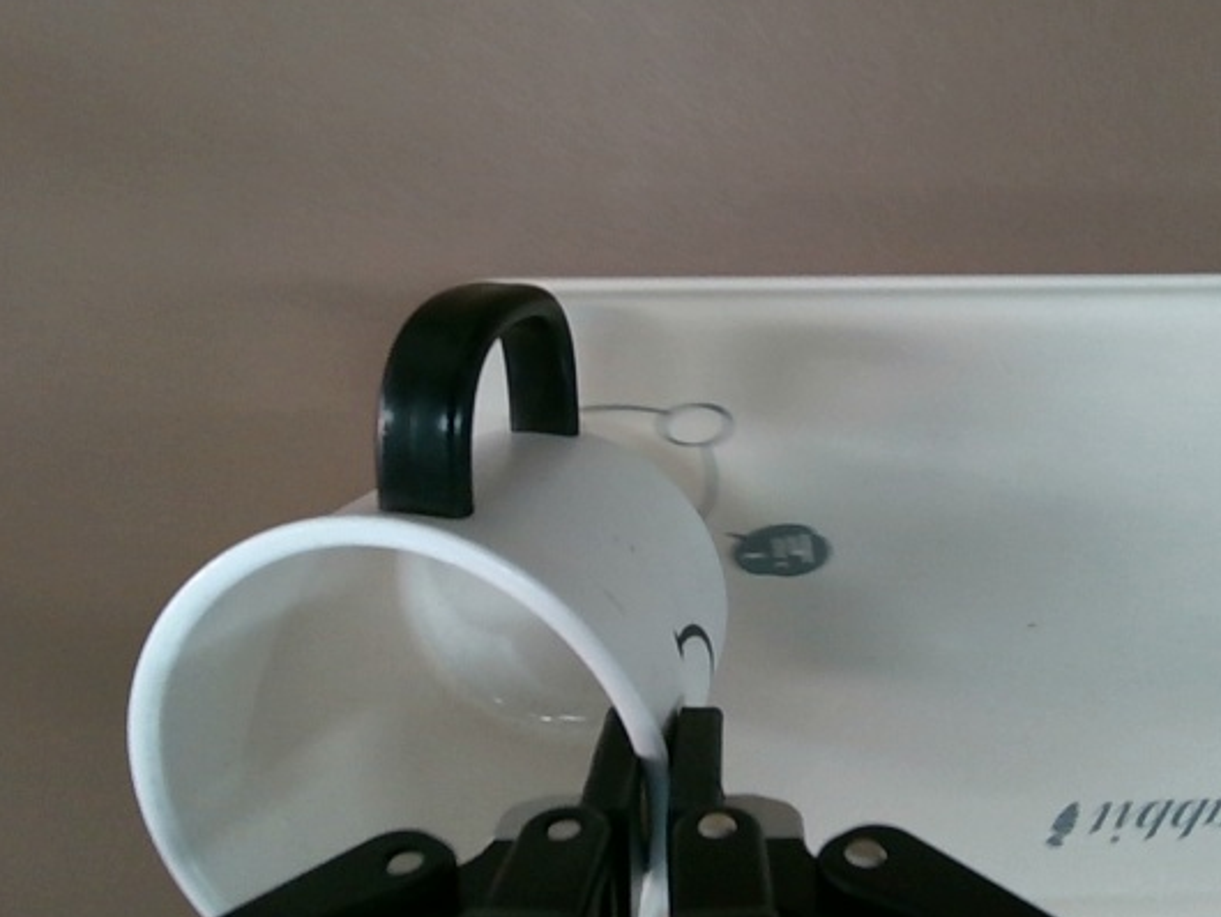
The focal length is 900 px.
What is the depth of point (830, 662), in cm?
26.4
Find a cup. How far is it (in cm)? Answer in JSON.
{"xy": [404, 660], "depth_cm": 20.7}
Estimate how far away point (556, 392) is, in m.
0.195
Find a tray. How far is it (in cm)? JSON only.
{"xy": [1090, 549], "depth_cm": 25.7}
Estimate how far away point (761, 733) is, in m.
0.269
